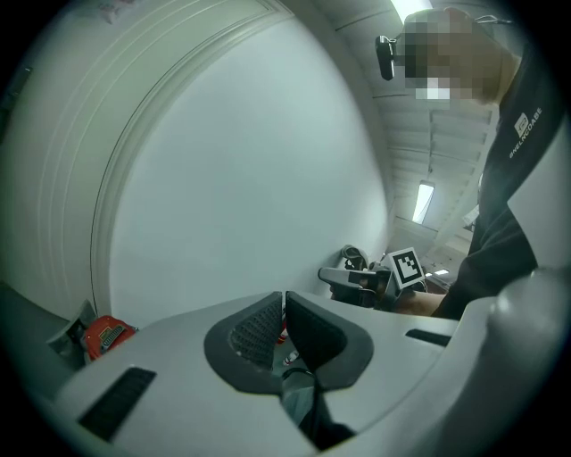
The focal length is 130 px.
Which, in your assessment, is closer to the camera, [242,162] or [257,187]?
[242,162]

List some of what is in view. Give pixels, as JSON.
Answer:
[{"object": "vacuum cleaner", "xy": [105, 336]}]

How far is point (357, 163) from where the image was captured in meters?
1.009

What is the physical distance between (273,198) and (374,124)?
4.329 feet

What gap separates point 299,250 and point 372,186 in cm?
111.9

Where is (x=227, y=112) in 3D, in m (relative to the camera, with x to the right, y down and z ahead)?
(-0.234, -0.456, 0.412)

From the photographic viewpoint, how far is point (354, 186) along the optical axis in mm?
1089

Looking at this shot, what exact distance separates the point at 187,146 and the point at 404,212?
3.377m

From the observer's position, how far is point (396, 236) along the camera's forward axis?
2.982 m

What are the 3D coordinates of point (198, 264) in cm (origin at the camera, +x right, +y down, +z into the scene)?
(-41.5, 17.4, 56.0)

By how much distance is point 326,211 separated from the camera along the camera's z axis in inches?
37.87

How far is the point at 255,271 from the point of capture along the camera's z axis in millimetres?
775

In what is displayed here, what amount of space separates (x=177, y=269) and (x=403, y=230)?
395.6 centimetres

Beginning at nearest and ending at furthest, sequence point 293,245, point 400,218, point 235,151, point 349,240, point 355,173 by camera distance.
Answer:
point 235,151 → point 293,245 → point 355,173 → point 349,240 → point 400,218

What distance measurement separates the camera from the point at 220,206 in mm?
541

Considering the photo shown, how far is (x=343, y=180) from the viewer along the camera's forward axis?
96.8 cm

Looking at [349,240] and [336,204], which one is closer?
[336,204]

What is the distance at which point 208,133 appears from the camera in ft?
1.340
